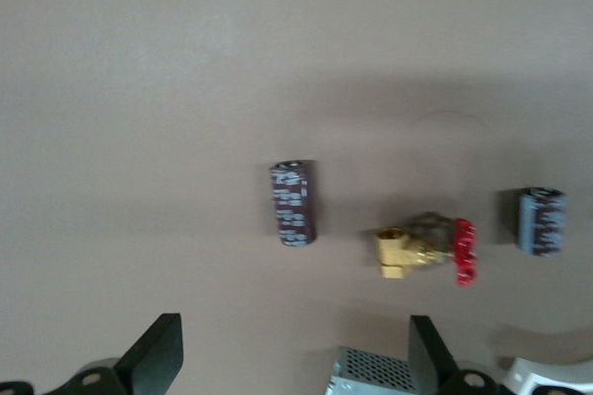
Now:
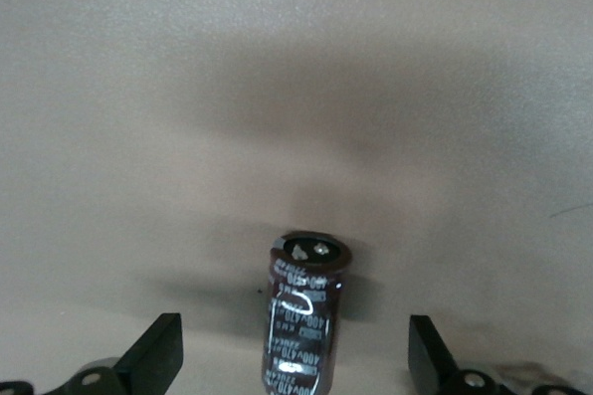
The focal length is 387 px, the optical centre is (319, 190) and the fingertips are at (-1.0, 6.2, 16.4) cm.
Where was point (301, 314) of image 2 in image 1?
[288, 193]
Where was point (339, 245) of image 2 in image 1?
[303, 162]
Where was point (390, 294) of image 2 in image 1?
[338, 186]
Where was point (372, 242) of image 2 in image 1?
[320, 159]
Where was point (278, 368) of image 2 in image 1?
[284, 227]
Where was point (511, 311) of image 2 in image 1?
[406, 183]
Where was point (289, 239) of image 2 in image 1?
[277, 164]
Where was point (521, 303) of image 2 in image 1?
[409, 178]
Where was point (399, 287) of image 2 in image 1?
[341, 182]
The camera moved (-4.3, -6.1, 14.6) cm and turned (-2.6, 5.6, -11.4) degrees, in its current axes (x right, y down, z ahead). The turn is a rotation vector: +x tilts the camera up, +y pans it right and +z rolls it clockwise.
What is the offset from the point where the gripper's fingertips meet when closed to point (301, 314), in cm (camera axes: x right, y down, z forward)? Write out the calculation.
In image 1: (288, 193)
Lens distortion: small
Without the rotation = (288, 193) rotated by (2.6, -5.6, 11.4) degrees = (251, 165)
Shift in y = 165 − 314 = -149 px
Pixels from centre = 165 − 190 = -25 px
Depth = (focal length × move down − pixels from centre × move ahead) ÷ shift = (387 × (-6.1) − (-25) × 14.6) ÷ (-149) = (-2360.7 − (-365)) ÷ (-149) = -1995.7 ÷ (-149) = 13.4 cm
Right of the camera = (x − centre x) × depth ÷ focal length = (301 − 319) × 13.4 ÷ 387 = -0.6 cm
Down from the camera = (y − centre y) × depth ÷ focal length = (314 − 190) × 13.4 ÷ 387 = 4.3 cm
From the fingertips = (right, down, depth) − fingertips = (-0.6, 4.3, 13.4) − (-1.0, 6.2, 16.4) = (0.4, -1.9, -3.0) cm
Would closing now pinch that exact spot? no
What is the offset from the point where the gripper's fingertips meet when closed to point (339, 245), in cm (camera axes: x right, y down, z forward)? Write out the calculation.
In image 1: (303, 162)
Lens distortion: small
Without the rotation = (303, 162) rotated by (2.6, -5.6, 11.4) degrees = (273, 138)
Shift in y = 138 − 245 = -107 px
Pixels from centre = 138 − 190 = -52 px
Depth = (focal length × move down − pixels from centre × move ahead) ÷ shift = (387 × (-6.1) − (-52) × 14.6) ÷ (-107) = (-2360.7 − (-759.2)) ÷ (-107) = -1601.5 ÷ (-107) = 15.0 cm
Right of the camera = (x − centre x) × depth ÷ focal length = (339 − 319) × 15.0 ÷ 387 = 0.8 cm
Down from the camera = (y − centre y) × depth ÷ focal length = (245 − 190) × 15.0 ÷ 387 = 2.1 cm
From the fingertips = (right, down, depth) − fingertips = (0.8, 2.1, 15.0) − (-1.0, 6.2, 16.4) = (1.8, -4.1, -1.4) cm
Would closing now pinch that exact spot? no
